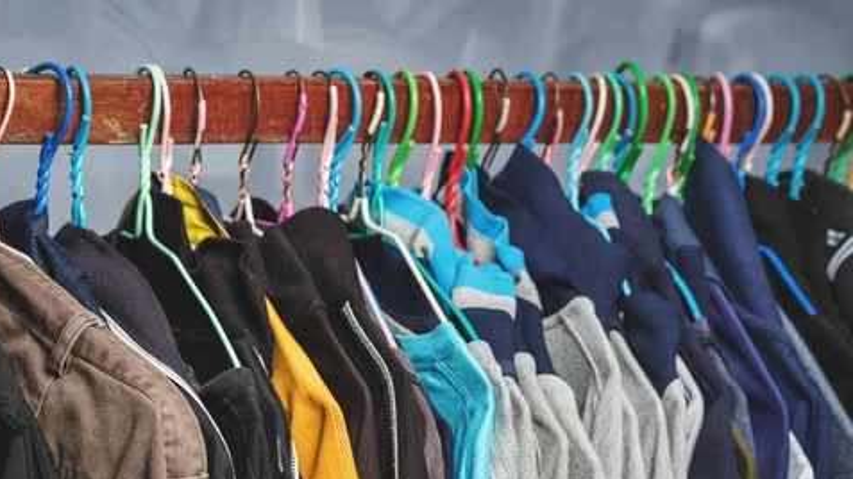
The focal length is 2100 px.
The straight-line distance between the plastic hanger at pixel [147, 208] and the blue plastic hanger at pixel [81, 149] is 0.2 feet.
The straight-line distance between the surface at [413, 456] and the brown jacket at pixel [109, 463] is 0.7 feet.
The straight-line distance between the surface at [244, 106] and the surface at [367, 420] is 0.9 feet.
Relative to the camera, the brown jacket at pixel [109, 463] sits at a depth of 4.5 feet.
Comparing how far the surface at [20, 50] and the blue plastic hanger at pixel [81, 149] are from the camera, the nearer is the blue plastic hanger at pixel [81, 149].
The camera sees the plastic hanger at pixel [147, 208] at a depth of 5.0 feet.
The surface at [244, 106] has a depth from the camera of 5.2 feet.
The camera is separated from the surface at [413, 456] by 4.8 feet.
